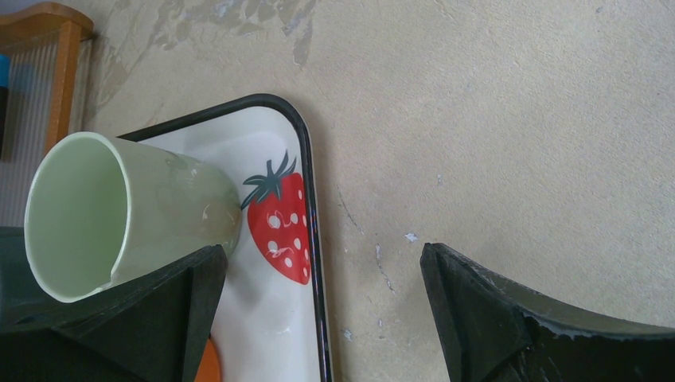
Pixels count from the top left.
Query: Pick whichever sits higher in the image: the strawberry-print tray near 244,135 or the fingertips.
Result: the strawberry-print tray near 244,135
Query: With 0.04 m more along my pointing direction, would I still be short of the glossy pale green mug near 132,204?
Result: no
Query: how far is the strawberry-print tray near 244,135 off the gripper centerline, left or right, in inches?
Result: 2.4 in left
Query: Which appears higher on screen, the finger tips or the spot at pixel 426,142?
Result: the spot at pixel 426,142
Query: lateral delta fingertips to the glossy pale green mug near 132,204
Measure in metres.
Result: 0.090 m left
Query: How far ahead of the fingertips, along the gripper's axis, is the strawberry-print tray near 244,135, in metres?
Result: about 0.113 m
